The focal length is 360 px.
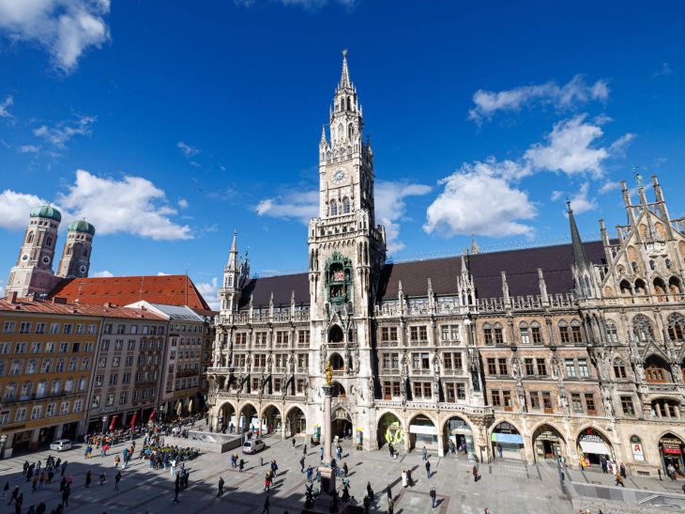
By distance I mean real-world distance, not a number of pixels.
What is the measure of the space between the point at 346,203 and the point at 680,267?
3854 cm

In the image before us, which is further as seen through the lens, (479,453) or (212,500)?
(479,453)

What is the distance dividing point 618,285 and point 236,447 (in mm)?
47592

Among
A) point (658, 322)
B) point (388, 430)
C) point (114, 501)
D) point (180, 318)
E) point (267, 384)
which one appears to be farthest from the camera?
point (180, 318)

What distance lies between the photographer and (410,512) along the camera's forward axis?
27.8 meters

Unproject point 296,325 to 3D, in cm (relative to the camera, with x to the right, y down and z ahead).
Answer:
(-683, 1004, 5322)

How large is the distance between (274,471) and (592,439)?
104 ft

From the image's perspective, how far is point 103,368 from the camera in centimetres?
5226

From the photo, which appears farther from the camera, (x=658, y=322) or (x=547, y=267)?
(x=547, y=267)

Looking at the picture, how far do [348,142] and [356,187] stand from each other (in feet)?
28.0

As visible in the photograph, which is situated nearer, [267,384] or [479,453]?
[479,453]

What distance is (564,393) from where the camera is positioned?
37.9 m

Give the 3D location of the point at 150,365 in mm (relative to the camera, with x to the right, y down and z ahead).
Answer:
(-31702, 17810, 59660)

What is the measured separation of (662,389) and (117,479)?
50.2 m

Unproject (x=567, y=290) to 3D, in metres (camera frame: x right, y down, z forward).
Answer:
(25.27, 3.79, 41.13)

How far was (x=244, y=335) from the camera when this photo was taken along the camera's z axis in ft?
188

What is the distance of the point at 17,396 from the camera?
42.2 metres

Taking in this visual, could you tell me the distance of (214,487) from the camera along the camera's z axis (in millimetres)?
33304

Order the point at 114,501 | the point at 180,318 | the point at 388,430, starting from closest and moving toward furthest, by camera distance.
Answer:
1. the point at 114,501
2. the point at 388,430
3. the point at 180,318

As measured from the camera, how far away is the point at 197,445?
45068mm

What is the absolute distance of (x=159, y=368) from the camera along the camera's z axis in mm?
61148

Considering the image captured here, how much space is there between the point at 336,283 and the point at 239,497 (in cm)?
2652

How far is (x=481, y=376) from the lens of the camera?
136 ft
